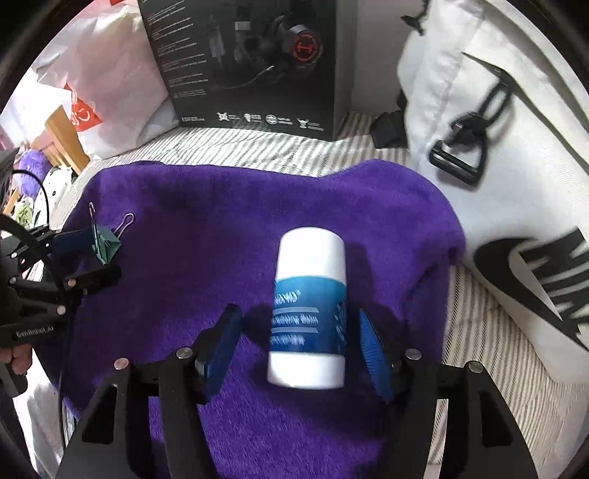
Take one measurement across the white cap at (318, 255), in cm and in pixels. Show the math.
Real size ≈ 3.4 cm
Opposite edges: (278, 253), (344, 257)
Apparent size = sqrt((344 - 278)^2 + (257 - 253)^2) = 66 px
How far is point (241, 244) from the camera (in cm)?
15.1
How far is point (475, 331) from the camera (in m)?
0.116
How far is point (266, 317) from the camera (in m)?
0.127
